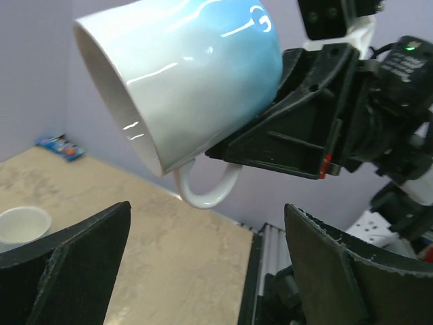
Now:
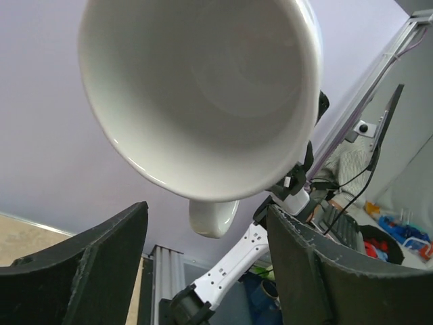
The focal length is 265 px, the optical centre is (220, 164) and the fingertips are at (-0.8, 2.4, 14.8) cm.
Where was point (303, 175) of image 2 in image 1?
[425, 157]
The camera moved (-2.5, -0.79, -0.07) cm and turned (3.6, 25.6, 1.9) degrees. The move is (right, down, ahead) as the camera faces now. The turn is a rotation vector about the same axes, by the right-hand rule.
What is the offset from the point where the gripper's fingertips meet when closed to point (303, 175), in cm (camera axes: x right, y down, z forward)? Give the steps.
In image 1: (425, 157)
Lens distortion: too large to triangulate
Depth: about 35.9 cm
Right of the camera = (x - centre x) * depth / focal length = (303 - 220) * 35.9 / 265 = 11.2 cm
Down from the camera = (y - centre y) * depth / focal length = (175 - 164) * 35.9 / 265 = 1.5 cm
Offset = (right, down, depth) - fingertips = (11.2, 1.5, 35.9) - (-0.8, 2.4, 14.8) = (12.0, -0.9, 21.1) cm
Is that point where the fingertips would close? no
